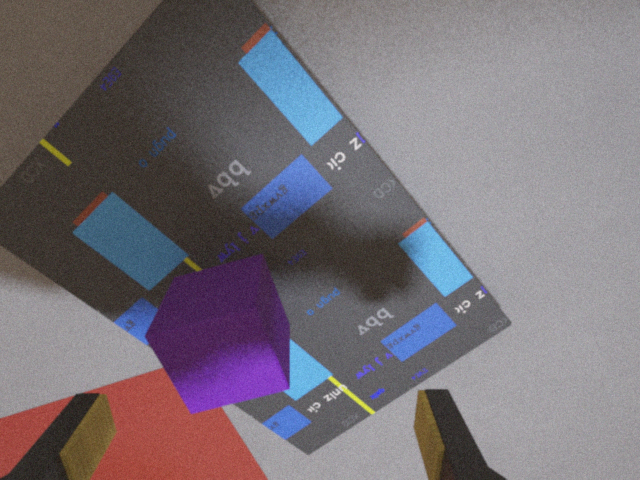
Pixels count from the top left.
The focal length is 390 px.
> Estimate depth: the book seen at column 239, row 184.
17.0 cm
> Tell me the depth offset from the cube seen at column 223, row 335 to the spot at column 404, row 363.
7.3 cm
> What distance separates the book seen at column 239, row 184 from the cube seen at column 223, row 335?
6.4 cm
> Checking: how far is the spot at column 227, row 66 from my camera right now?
14.9 cm
